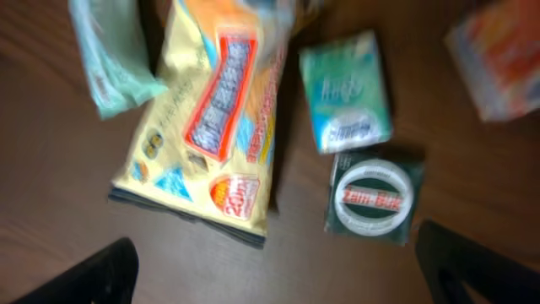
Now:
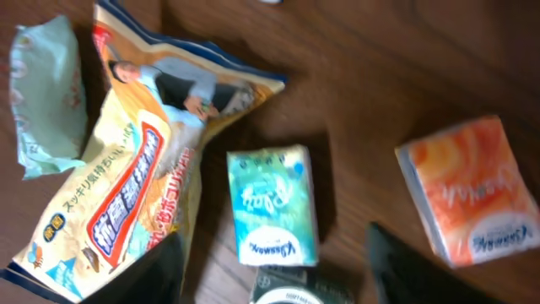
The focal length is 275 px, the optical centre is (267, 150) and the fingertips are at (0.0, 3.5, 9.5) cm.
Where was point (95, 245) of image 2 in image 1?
[200, 150]
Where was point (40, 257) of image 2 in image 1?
[147, 174]
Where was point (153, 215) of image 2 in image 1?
[258, 109]
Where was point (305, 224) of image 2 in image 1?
[378, 105]
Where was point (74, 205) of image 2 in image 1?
[168, 125]
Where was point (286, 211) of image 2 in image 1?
[360, 98]
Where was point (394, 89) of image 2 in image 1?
out of view
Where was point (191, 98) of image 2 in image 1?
out of view
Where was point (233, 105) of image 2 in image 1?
[313, 3]
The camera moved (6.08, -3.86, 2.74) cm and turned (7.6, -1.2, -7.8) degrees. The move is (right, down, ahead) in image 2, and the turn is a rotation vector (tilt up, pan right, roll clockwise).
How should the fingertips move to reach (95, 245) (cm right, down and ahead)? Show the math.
Match in image 1: (200, 150)
Lens distortion: small
With the camera's turn undone = (200, 150) rotated by (-7.6, 1.2, 7.8) degrees = (204, 178)
Shift in x = 204 - 95 = 109 px
Pixels from centre = 204 - 267 = -63 px
Depth = (focal length * move right - pixels from centre * move ahead) / shift = (275 * 6.08 - (-63) * 2.74) / 109 = (1672 - (-172.62)) / 109 = 1844.62 / 109 = 16.9 cm
Right of the camera = (x - centre x) * depth / focal length = (95 - 267) * 16.9 / 275 = -10.6 cm
Down from the camera = (y - centre y) * depth / focal length = (245 - 150) * 16.9 / 275 = 5.8 cm
From the fingertips = (right, down, depth) - fingertips = (-10.6, 5.8, 16.9) - (0.0, 3.5, 9.5) = (-10.6, 2.3, 7.4) cm
Between the fingers? no
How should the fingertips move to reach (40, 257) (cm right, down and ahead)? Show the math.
Match in image 1: (147, 174)
Lens distortion: small
With the camera's turn undone = (147, 174) rotated by (-7.6, 1.2, 7.8) degrees = (147, 194)
Shift in x = 147 - 40 = 107 px
Pixels from centre = 147 - 267 = -120 px
Depth = (focal length * move right - pixels from centre * move ahead) / shift = (275 * 6.08 - (-120) * 2.74) / 107 = (1672 - (-328.8)) / 107 = 2000.8 / 107 = 18.7 cm
Right of the camera: about -15.6 cm
Down from the camera: about 7.4 cm
From the fingertips = (right, down, depth) - fingertips = (-15.6, 7.4, 18.7) - (0.0, 3.5, 9.5) = (-15.6, 3.9, 9.2) cm
Between the fingers? no
